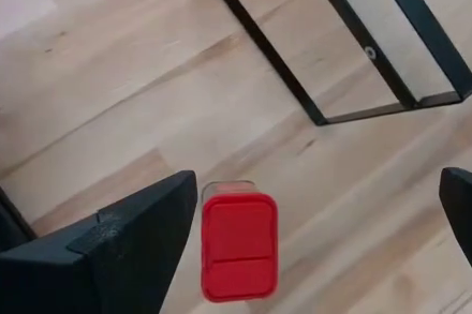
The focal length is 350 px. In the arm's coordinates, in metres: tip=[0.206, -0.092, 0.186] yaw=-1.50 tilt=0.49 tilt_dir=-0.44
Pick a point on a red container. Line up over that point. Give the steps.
Red container: pixel (239, 248)
Spot straight below the gripper: (235, 163)
Gap right in the picture ≈ -0.007 m
Gap up in the picture ≈ -0.049 m
Picture right, in the arm's axes = (cos(yaw), sin(yaw)) = (cos(-1.50), sin(-1.50)) = (0.071, -0.997)
Picture up, in the arm's axes = (-sin(yaw), cos(yaw)) = (0.997, 0.071)
Move = gap right × picture right + gap up × picture up = -0.007 × (0.071, -0.997) + (-0.049) × (0.997, 0.071) = (-0.049, 0.004) m
Goal = tip + move = (0.206, -0.092) + (-0.049, 0.004) = (0.157, -0.088) m
Distance to move = √((-0.049)² + 0.004²) = 0.049 m
Lined up to begin with (within 0.02 m)? 0.049 ≥ 0.02, so no
